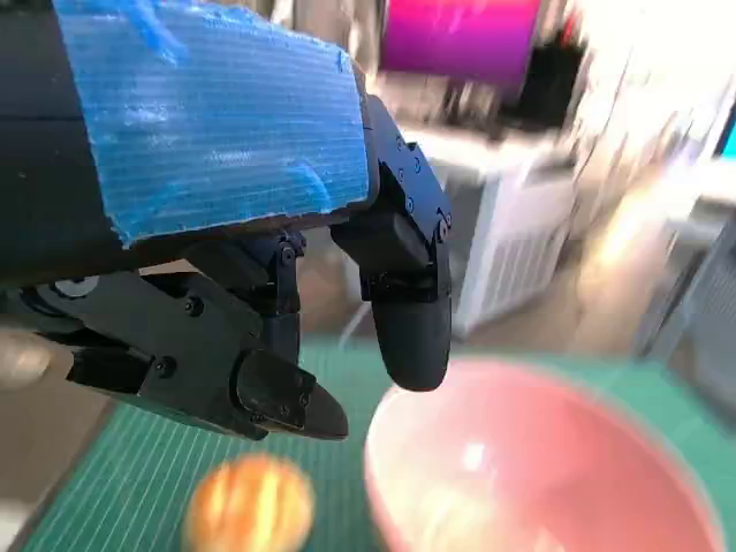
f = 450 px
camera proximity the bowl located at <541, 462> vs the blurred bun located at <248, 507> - The blurred bun.
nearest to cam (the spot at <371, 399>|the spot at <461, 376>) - The spot at <461, 376>.
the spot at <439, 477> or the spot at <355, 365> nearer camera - The spot at <439, 477>.
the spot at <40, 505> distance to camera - 318 mm.
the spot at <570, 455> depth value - 330 mm.
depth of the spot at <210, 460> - 373 mm.
